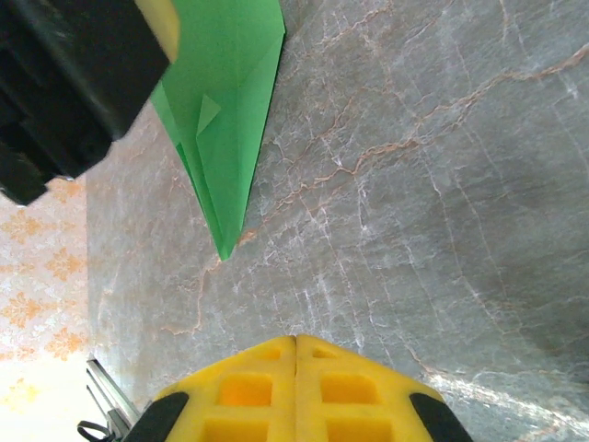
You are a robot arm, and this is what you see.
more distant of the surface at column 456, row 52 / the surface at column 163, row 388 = surface at column 163, row 388
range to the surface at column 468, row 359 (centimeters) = 11.1
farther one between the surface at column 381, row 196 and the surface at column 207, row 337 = surface at column 207, row 337
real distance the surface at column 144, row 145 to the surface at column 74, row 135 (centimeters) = 26.6
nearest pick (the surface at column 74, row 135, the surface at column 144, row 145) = surface at column 74, row 135
